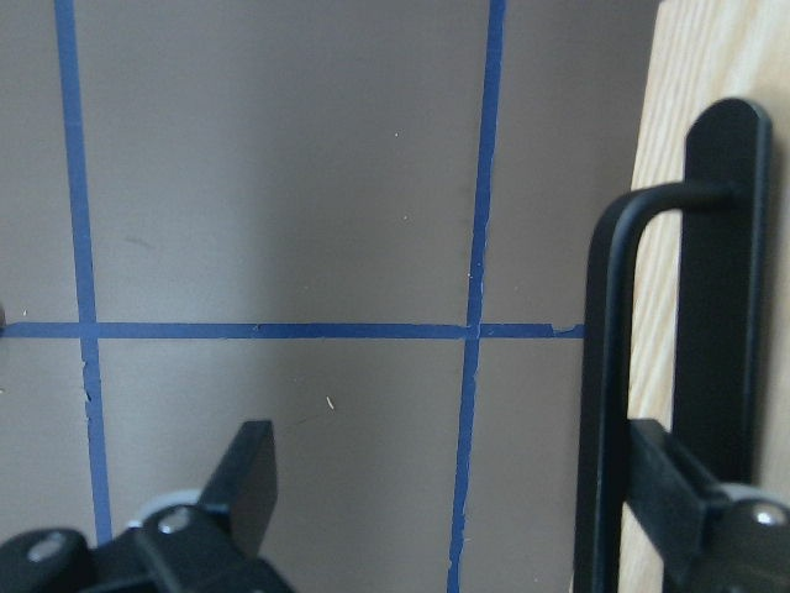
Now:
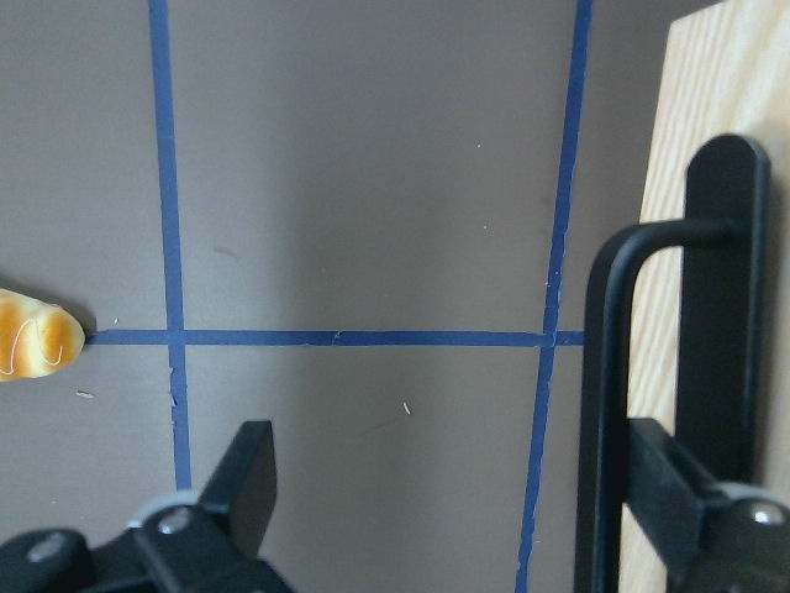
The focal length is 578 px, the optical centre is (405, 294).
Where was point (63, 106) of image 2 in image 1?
out of view
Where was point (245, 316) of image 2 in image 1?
[160, 309]
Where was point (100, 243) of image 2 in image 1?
[7, 233]
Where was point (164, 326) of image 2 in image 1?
[76, 319]
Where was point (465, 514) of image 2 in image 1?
[394, 511]
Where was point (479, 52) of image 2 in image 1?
[394, 41]
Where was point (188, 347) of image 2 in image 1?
[101, 341]
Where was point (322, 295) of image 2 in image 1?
[240, 287]
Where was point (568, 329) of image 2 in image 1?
[492, 321]
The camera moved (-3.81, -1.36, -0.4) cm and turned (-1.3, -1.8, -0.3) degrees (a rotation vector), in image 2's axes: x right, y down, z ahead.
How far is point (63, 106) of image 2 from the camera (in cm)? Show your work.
Same point in image 1: out of view, so can't triangulate
Depth: about 32.1 cm
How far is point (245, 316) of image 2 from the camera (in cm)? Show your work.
Same point in image 1: (160, 309)
Lens distortion: small
Without the rotation = (160, 309) rotated by (1.3, 1.8, 0.3) degrees = (181, 295)
Shift in x = 181 - 245 = -64 px
Pixels from centre = 181 - 405 = -224 px
Depth = (focal length * move right - pixels from centre * move ahead) / shift = (578 * (-3.81) - (-224) * (-0.4)) / (-64) = (-2202.18 - 89.6) / (-64) = -2291.78 / (-64) = 35.8 cm
